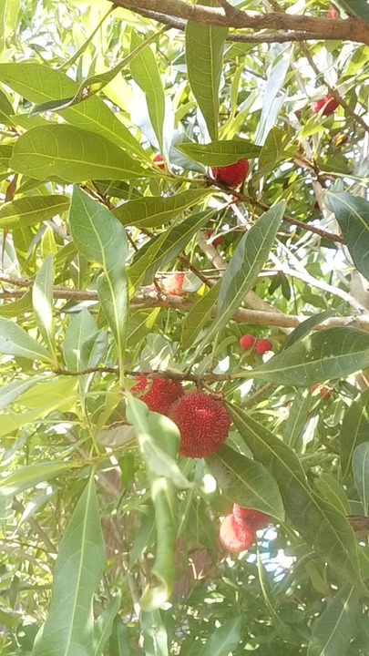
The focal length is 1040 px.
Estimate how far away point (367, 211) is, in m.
0.498
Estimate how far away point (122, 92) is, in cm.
56.4
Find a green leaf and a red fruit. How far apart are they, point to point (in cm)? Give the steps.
Green leaf: at (109, 256), depth ≈ 42.9 cm
Red fruit: at (200, 423), depth ≈ 45.7 cm
Difference in the image plane ≈ 8.1 cm
Depth difference = 45.7 − 42.9 = 2.8 cm
Distance = √(difference in the image plane² + depth difference²) = √(8.1² + 2.8²) = 8.6 cm
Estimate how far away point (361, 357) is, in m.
0.444
